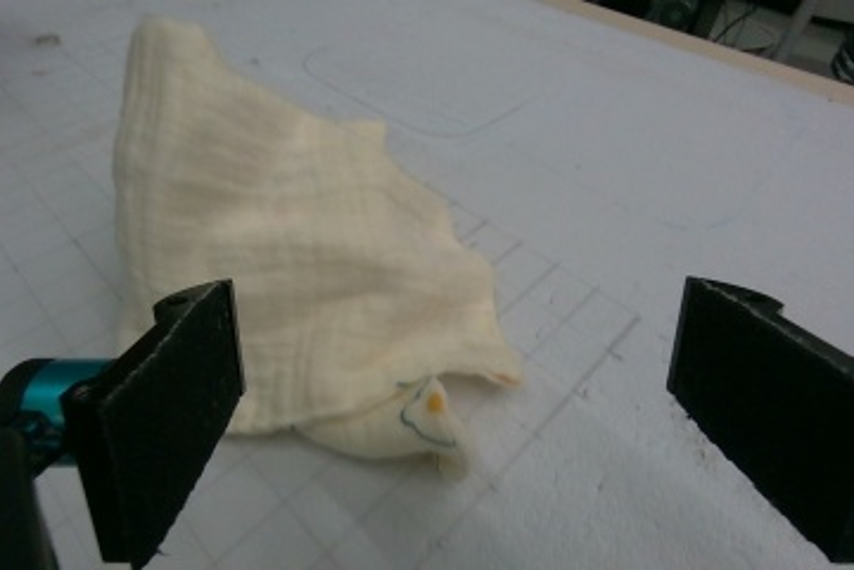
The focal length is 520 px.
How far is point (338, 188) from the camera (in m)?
0.172
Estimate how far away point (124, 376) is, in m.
0.065
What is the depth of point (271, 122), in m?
0.168
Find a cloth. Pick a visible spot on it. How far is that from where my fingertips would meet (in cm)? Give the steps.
Where the fingertips would meet: at (441, 314), depth ≈ 11.2 cm
Cloth: at (269, 200), depth ≈ 16.7 cm
Ahead = object depth - fingertip depth = 16.7 - 11.2 = 5.5 cm
Right of the fingertips ≈ -5.1 cm
Down from the fingertips ≈ -3.4 cm
Total distance = √(ahead² + right² + down²) = √(5.5² + (-5.1)² + (-3.4)²) = 8.2 cm
